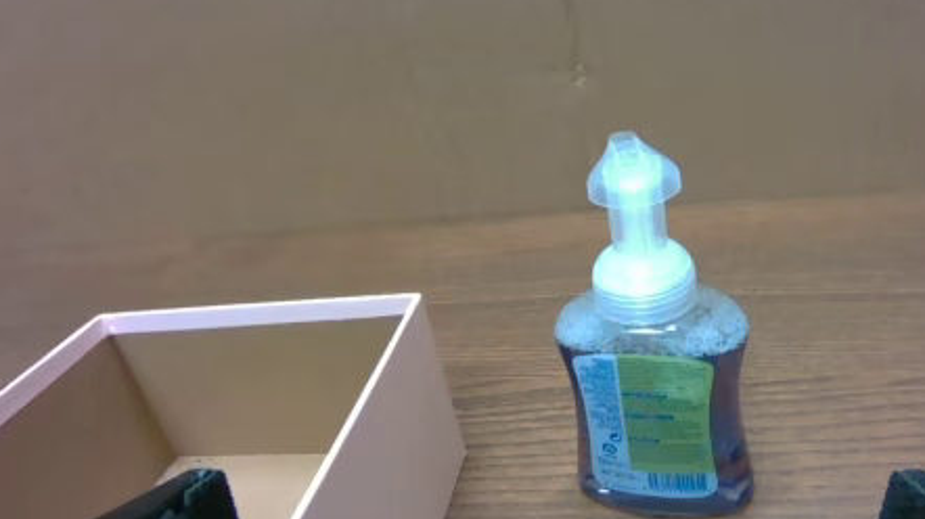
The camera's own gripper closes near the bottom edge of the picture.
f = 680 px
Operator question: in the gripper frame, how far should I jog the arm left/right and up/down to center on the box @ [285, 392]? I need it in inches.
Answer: Shift 5.7 in to the left and 5.9 in down.
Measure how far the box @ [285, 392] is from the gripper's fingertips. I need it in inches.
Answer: The gap is 12.4 in.
